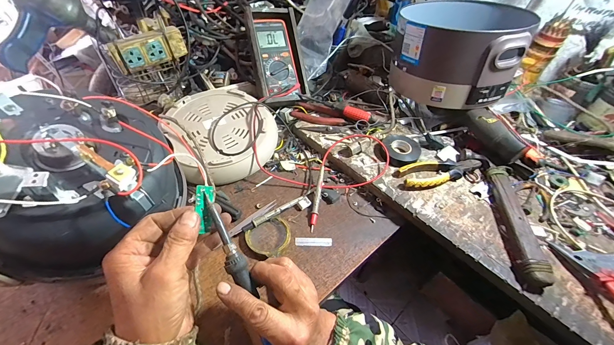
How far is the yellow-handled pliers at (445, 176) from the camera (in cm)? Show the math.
Opposite edges: (397, 176), (482, 163)
Real size parallel to the image plane: about 15.4 cm
Size in pixels = sqrt((482 - 397)^2 + (176 - 163)^2) = 86 px
Focal length: about 270 px
Depth = focal length * real size / size in pixels = 270 * 15.4 / 86 = 48.3 cm
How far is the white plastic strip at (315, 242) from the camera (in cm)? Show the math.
Opposite edges: (294, 241), (332, 242)
Real size parallel to the image plane: about 5.9 cm
Size in pixels = sqrt((332 - 294)^2 + (242 - 241)^2) = 38 px
Depth = focal length * real size / size in pixels = 270 * 5.9 / 38 = 41.9 cm
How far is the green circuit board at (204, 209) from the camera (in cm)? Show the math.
Opposite edges: (205, 185), (204, 234)
Real size parallel to the image plane: about 5.0 cm
Size in pixels = sqrt((205 - 204)^2 + (234 - 185)^2) = 49 px
Depth = focal length * real size / size in pixels = 270 * 5.0 / 49 = 27.6 cm
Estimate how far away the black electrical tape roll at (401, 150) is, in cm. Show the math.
Opposite edges: (386, 147), (421, 148)
Real size parallel to the image plane: about 6.5 cm
Size in pixels = sqrt((421 - 386)^2 + (148 - 147)^2) = 35 px
Depth = focal length * real size / size in pixels = 270 * 6.5 / 35 = 50.1 cm
